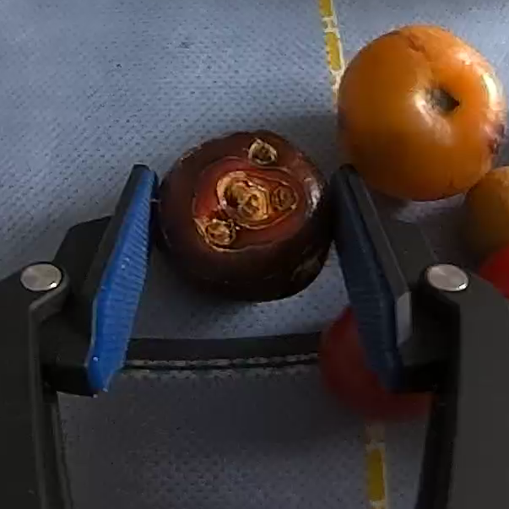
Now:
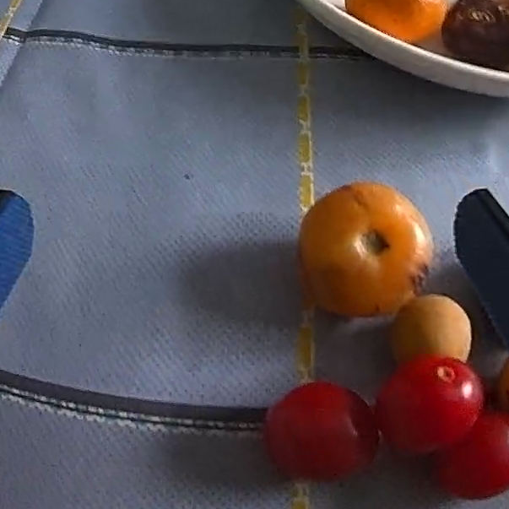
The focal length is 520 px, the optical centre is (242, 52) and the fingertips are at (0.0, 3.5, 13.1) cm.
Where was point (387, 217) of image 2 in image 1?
[451, 66]
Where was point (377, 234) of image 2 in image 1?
[443, 88]
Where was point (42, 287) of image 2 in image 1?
[12, 196]
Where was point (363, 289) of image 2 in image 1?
[434, 161]
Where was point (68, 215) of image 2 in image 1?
[38, 107]
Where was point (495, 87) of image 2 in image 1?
out of view
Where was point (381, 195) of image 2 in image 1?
[440, 38]
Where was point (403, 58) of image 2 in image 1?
out of view
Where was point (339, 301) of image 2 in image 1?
[403, 179]
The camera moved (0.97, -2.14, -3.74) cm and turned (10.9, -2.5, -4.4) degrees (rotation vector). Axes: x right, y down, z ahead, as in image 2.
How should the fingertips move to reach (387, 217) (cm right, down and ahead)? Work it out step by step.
Same point in image 1: (451, 66)
Lens distortion: large, but it mostly cancels out here
Corrected for the turn = (451, 66) rotated by (-10.9, 2.5, 4.4) degrees = (478, 186)
Shift in x = 478 - 387 = 91 px
Pixels from centre = 478 - 242 = 236 px
Depth = (focal length * move right - pixels from centre * move ahead) / shift = (520 * 0.97 - 236 * (-3.74)) / 91 = (504.4 - (-882.64)) / 91 = 1387.04 / 91 = 15.2 cm
Right of the camera ≈ 4.5 cm
Down from the camera ≈ 5.2 cm
From the fingertips = (right, down, depth) - fingertips = (4.5, 5.2, 15.2) - (0.0, 3.5, 13.1) = (4.5, 1.7, 2.1) cm
Would closing now pinch that exact spot? no
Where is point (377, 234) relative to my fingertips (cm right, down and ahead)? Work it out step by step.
Same point in image 1: (443, 88)
Lens distortion: large, but it mostly cancels out here
Corrected for the turn = (443, 88) rotated by (-10.9, 2.5, 4.4) degrees = (470, 209)
Shift in x = 470 - 377 = 93 px
Pixels from centre = 470 - 242 = 228 px
Depth = (focal length * move right - pixels from centre * move ahead) / shift = (520 * 0.97 - 228 * (-3.74)) / 93 = (504.4 - (-852.72)) / 93 = 1357.12 / 93 = 14.6 cm
Right of the camera ≈ 4.1 cm
Down from the camera ≈ 5.5 cm
From the fingertips = (right, down, depth) - fingertips = (4.1, 5.5, 14.6) - (0.0, 3.5, 13.1) = (4.1, 2.0, 1.5) cm
Would closing now pinch that exact spot? no
